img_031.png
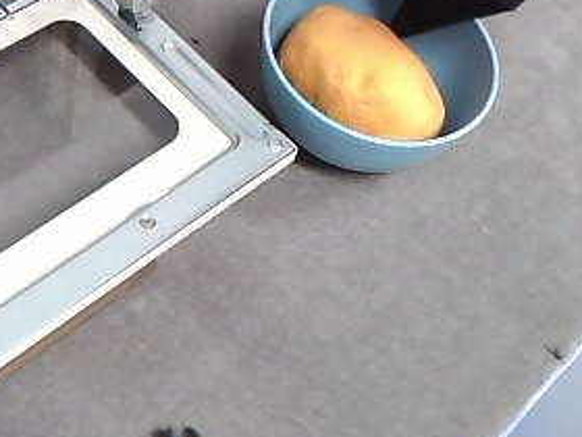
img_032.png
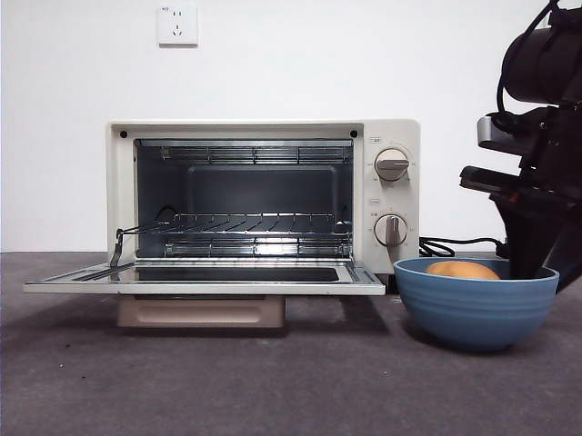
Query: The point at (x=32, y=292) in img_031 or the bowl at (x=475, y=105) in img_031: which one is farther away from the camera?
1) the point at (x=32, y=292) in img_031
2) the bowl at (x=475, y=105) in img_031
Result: 2) the bowl at (x=475, y=105) in img_031
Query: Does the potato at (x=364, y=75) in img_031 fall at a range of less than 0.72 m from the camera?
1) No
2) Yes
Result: 2) Yes
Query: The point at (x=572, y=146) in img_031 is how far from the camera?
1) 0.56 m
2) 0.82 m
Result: 1) 0.56 m
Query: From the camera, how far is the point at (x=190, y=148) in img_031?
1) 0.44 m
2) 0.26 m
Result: 1) 0.44 m
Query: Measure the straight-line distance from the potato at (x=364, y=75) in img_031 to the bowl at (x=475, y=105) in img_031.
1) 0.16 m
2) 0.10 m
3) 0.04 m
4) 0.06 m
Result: 4) 0.06 m
